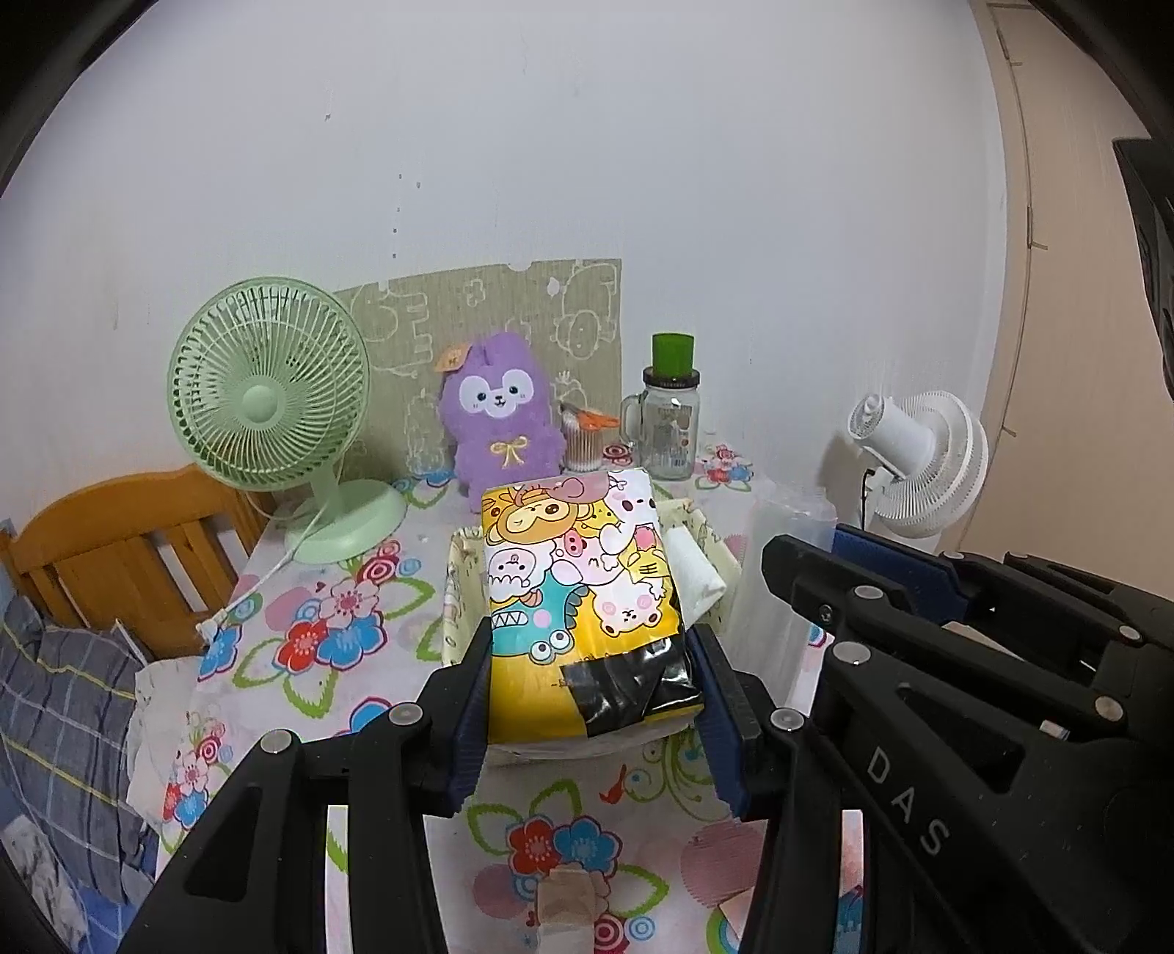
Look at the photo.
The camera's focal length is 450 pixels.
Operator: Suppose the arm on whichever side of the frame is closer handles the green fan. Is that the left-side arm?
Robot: Yes
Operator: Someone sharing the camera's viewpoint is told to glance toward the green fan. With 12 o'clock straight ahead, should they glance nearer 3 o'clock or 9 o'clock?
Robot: 9 o'clock
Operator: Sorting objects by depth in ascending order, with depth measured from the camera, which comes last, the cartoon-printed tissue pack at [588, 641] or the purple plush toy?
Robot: The purple plush toy
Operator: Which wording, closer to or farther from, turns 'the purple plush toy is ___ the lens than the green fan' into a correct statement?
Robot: Farther from
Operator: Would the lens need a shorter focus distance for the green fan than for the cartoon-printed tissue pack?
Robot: No
